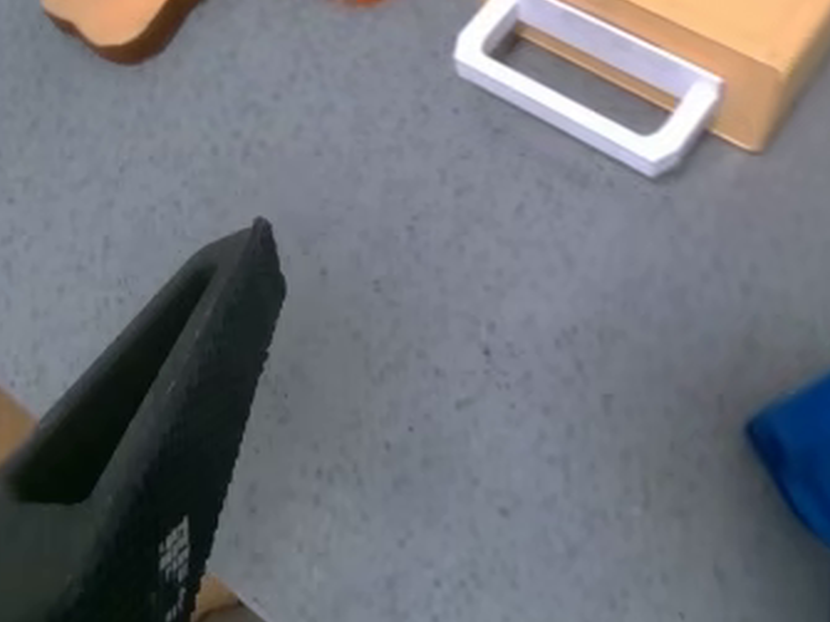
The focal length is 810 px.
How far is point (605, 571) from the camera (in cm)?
38.1
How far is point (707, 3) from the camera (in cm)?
41.7
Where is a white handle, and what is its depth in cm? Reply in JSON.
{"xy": [655, 149], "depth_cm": 42.0}
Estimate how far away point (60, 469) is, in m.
0.082
